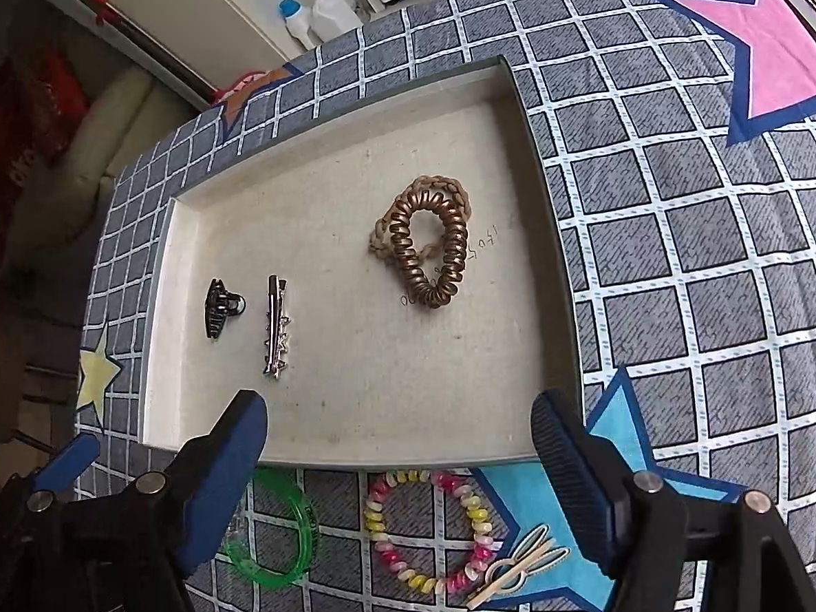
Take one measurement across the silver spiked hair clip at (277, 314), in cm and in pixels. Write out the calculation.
Real size: about 6.3 cm
Edge pixels: (274, 379), (280, 278)
Apparent size = sqrt((280 - 274)^2 + (379 - 278)^2) = 101 px
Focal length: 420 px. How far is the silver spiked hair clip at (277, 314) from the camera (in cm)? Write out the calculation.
Distance = focal length * real size / apparent size = 420 * 6.3 / 101 = 26.2 cm
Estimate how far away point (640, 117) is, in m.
0.197
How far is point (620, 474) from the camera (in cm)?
7.3
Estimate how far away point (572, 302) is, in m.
0.157
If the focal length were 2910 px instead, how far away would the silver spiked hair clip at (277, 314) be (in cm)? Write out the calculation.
Distance = focal length * real size / apparent size = 2910 * 6.3 / 101 = 181.5 cm
